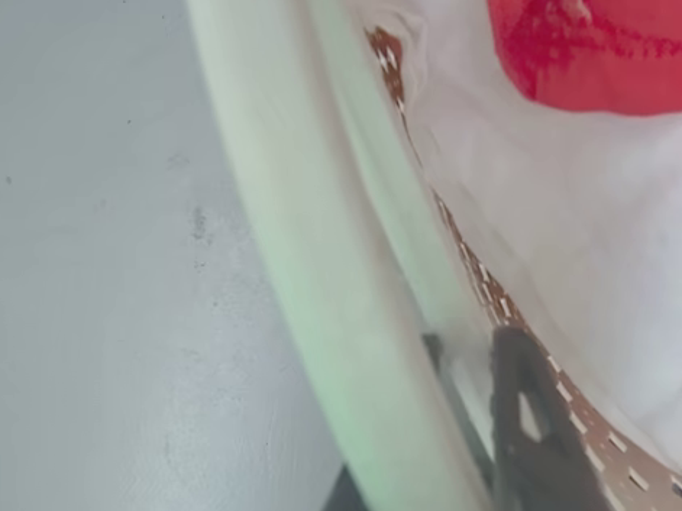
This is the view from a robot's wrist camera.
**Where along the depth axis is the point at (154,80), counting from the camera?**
45.1 centimeters.

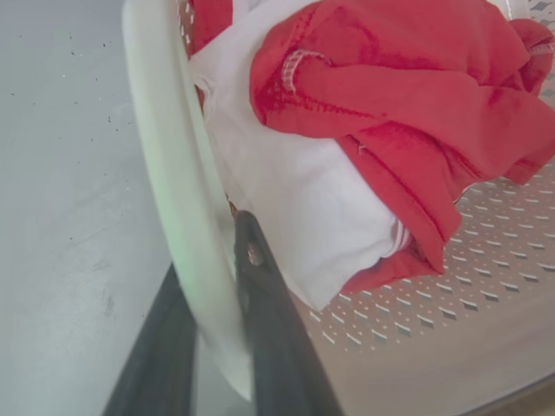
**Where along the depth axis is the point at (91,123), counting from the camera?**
26.1 centimeters.

